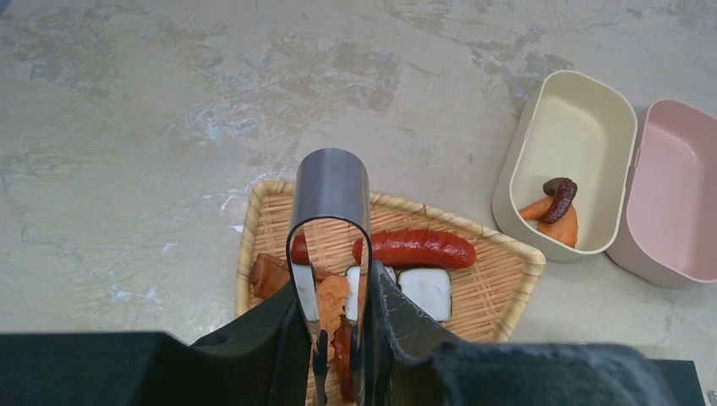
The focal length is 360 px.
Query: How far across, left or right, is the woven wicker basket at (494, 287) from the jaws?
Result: 10.8 cm to the right, roughly.
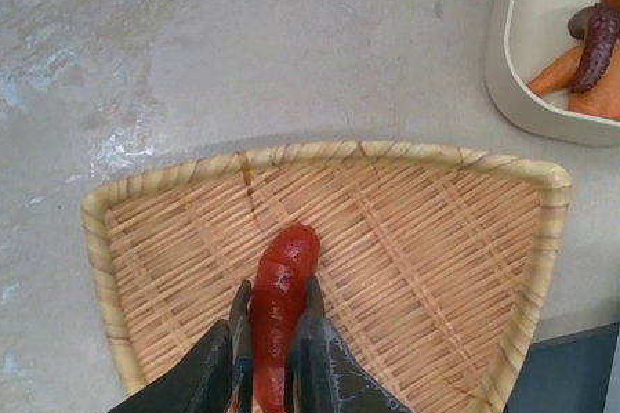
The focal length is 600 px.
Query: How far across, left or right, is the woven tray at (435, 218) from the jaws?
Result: 7.2 cm to the right, roughly.
